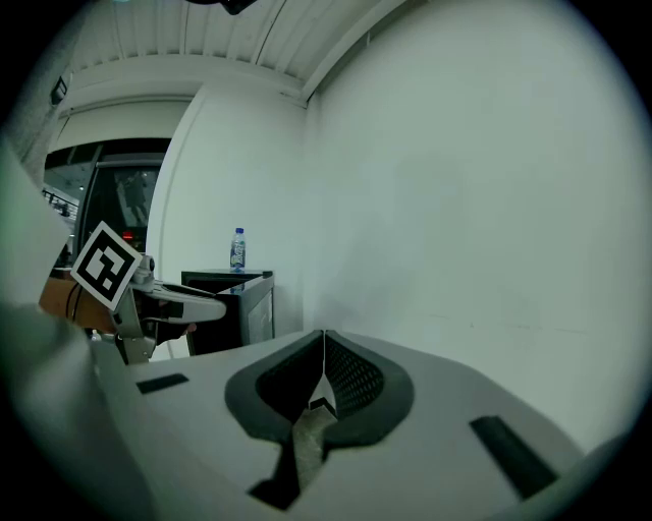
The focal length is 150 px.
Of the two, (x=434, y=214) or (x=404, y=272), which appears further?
(x=404, y=272)

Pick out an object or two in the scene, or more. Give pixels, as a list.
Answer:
- glass doorway (123,205)
- fridge (229,300)

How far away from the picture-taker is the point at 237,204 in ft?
2.92

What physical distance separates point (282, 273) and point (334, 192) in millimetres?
627

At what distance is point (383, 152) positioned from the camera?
0.56 metres

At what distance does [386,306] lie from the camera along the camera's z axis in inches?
21.68

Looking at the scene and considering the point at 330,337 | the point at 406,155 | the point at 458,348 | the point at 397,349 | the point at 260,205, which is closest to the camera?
the point at 397,349

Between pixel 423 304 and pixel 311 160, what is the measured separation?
3.806 feet

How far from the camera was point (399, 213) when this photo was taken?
512 millimetres

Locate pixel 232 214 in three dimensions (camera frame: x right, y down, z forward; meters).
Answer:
(-0.599, -0.276, 0.876)

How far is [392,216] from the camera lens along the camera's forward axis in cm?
54.0

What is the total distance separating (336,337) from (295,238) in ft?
3.42

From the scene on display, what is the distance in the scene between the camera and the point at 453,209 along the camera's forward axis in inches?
14.10

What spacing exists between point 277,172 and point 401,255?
1032 mm

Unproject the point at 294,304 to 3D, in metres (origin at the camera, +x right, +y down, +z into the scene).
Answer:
(-0.228, 0.344, 1.072)

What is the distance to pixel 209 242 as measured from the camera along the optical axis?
801 millimetres

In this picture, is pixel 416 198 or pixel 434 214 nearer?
pixel 434 214

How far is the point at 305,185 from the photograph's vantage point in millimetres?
1089
